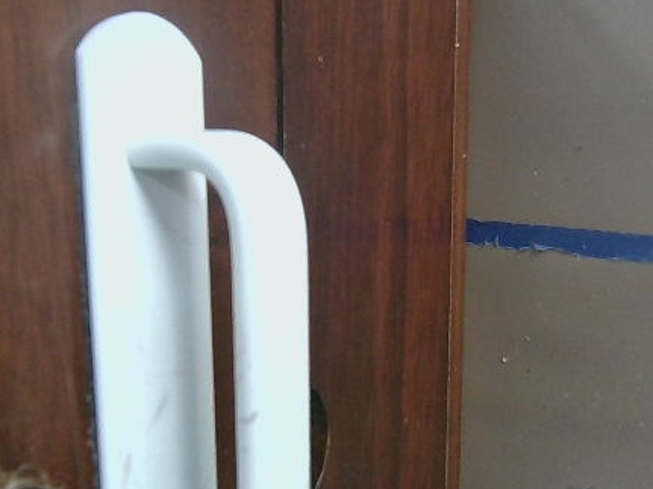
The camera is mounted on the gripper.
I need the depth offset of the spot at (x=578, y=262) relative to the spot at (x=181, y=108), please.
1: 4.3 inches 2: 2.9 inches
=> 1
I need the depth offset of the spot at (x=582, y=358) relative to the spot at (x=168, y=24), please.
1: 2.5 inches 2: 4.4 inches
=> 2
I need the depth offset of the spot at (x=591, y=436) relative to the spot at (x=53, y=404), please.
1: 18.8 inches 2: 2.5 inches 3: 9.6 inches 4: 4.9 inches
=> 4
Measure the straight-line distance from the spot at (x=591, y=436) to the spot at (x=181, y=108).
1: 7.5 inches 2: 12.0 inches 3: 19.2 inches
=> 1
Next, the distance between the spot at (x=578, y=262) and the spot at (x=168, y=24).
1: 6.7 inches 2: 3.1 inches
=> 1
